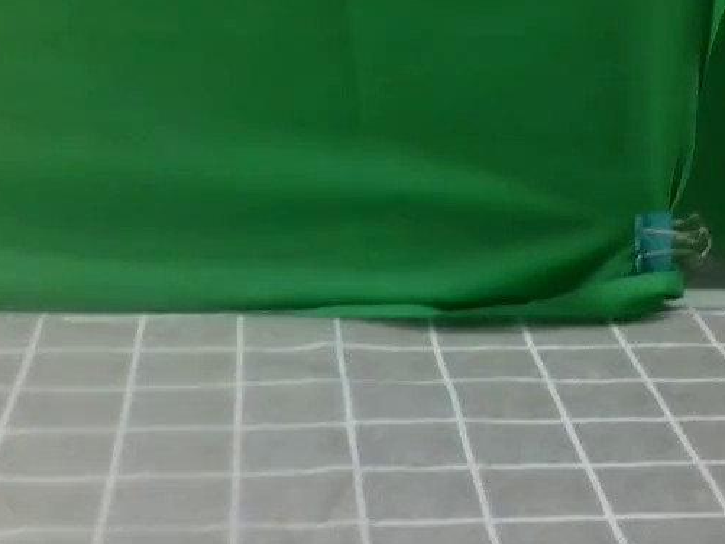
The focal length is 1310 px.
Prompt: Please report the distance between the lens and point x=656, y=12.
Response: About 63.2 centimeters from the camera.

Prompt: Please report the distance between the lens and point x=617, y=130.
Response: About 65.9 centimeters from the camera.

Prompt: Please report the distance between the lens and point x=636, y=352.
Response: About 65.3 centimeters from the camera.

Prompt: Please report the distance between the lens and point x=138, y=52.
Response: About 63.7 centimeters from the camera.

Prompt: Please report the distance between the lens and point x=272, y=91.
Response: About 64.7 centimeters from the camera.

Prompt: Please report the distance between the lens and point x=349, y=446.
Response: About 56.3 centimeters from the camera.

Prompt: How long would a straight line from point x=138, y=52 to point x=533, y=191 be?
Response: Just about 20.7 centimeters.

